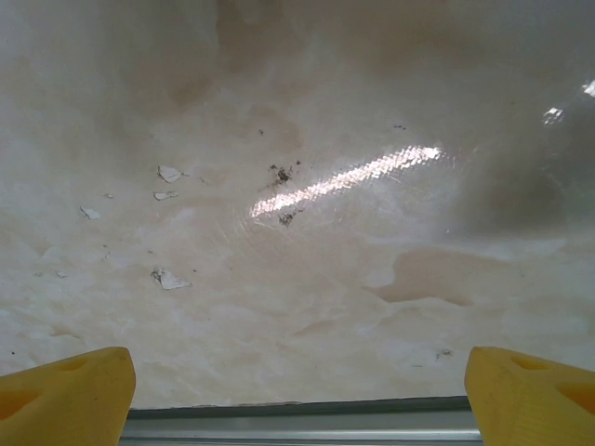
From the camera's viewpoint, is the spot at (x=560, y=421) closer in than the spot at (x=394, y=39)? Answer yes or no.

Yes

I wonder if the spot at (x=548, y=187) is further away from the camera than the spot at (x=294, y=401). Answer yes or no.

No

How far is the spot at (x=316, y=28) located from the spot at (x=548, y=187)? Answer in cm. Tell me briefly.

Measured in 3D, the distance from the spot at (x=316, y=28) to the spot at (x=548, y=187) is 7.4 centimetres.

Estimate the true distance between the spot at (x=560, y=421) and the spot at (x=294, y=401). Answer in cm. Tell me briefly.

Straight-line distance, the spot at (x=560, y=421) to the spot at (x=294, y=401): 16.3 centimetres.

